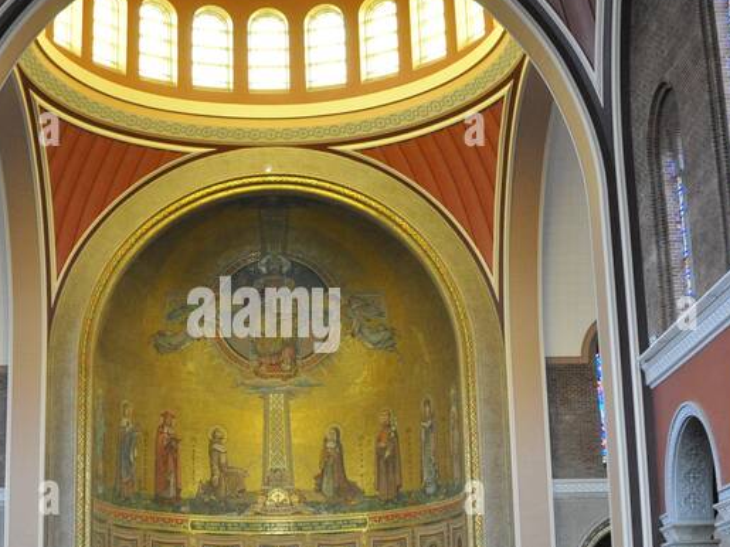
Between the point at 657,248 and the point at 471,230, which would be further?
the point at 471,230

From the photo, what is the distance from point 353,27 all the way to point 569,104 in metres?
12.2

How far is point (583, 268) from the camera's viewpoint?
30353 mm

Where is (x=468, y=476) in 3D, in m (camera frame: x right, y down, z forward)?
(2.46, 4.87, 31.16)

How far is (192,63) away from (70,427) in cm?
939

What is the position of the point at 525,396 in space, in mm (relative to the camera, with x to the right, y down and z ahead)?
(3621, 2808, 29930)

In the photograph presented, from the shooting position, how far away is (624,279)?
20.7 m

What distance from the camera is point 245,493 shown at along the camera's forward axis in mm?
34702

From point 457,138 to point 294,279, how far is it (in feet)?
22.2

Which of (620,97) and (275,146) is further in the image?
(275,146)

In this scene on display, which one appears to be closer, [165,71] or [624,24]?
[624,24]

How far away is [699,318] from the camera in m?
17.7

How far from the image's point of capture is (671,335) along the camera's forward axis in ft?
61.5

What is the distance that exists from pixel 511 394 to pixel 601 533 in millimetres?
3674

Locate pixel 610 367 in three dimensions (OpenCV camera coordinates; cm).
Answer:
(385, 151, 2090)

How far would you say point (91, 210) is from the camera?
101 ft

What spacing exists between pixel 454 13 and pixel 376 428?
11005 millimetres

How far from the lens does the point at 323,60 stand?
32848mm

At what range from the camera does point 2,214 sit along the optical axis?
29.4 metres

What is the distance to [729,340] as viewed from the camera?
657 inches

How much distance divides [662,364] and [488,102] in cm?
1169
